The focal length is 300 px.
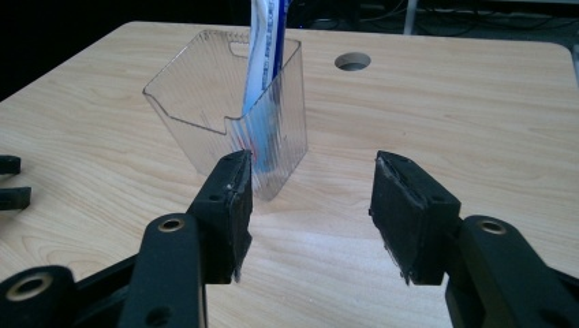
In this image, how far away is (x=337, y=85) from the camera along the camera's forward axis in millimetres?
385

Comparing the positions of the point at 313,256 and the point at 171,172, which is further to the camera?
the point at 171,172

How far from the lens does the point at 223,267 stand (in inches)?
3.05

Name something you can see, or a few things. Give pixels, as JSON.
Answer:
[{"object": "holder", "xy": [228, 114]}]

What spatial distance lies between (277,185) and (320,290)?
10.0 centimetres

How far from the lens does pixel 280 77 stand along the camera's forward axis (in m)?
0.219

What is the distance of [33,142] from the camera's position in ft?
1.349

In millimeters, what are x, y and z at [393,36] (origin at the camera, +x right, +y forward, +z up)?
(159, 446, 193)

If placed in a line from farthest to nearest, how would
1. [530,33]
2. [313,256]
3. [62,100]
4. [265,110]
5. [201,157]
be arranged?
[530,33]
[62,100]
[201,157]
[313,256]
[265,110]

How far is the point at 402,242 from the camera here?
0.270 ft

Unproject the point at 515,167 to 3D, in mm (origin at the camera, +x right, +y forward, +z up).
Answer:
(202, 262, -3)

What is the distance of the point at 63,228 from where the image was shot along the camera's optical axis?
299 mm

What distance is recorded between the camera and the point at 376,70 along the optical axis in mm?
394

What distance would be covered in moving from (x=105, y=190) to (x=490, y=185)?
383 mm

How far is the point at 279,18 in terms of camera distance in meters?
0.197

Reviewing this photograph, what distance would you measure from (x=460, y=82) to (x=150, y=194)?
37.4 cm

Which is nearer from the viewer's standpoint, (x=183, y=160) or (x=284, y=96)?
(x=284, y=96)

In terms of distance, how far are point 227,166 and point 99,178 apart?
318 millimetres
